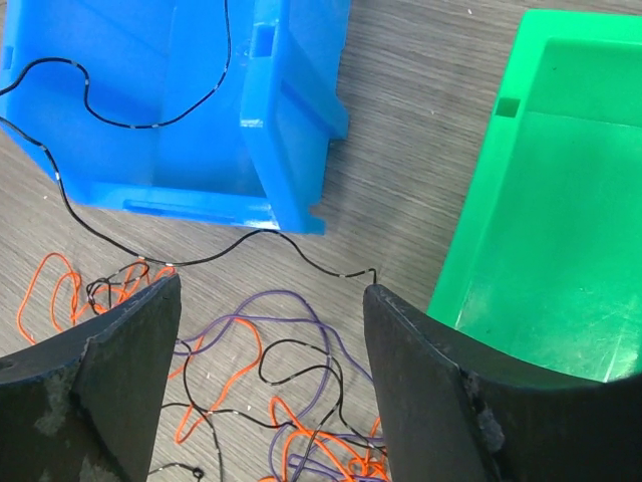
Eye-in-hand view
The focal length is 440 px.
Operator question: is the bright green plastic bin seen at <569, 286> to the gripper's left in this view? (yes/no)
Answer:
No.
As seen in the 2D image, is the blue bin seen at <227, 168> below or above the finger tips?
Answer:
Above.
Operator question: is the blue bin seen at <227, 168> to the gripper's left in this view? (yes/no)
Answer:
Yes.
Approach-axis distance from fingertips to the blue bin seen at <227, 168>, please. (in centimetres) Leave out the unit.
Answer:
13.7
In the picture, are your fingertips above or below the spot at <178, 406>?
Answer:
Above.
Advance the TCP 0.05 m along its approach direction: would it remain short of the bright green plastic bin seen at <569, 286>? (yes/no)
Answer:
No.
